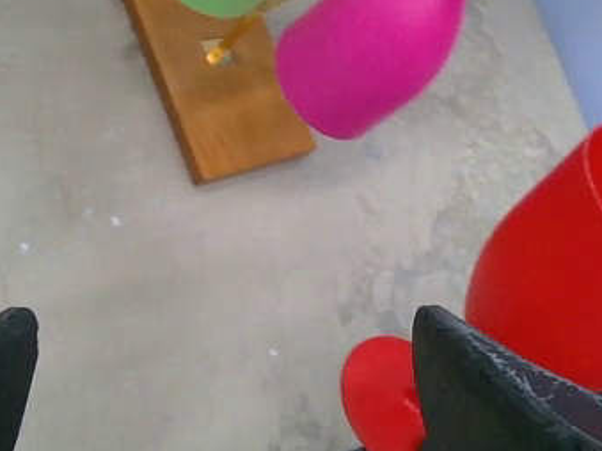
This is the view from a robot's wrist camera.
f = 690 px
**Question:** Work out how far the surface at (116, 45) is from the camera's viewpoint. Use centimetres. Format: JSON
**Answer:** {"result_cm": 56.2}

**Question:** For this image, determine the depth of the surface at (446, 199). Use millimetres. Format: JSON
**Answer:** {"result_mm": 714}

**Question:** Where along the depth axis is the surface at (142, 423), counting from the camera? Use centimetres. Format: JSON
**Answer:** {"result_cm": 49.4}

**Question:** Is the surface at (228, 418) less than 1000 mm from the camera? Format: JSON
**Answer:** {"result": true}

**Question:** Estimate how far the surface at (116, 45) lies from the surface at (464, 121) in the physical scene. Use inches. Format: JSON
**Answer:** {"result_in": 15.3}

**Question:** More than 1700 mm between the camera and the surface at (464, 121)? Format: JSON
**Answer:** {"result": false}

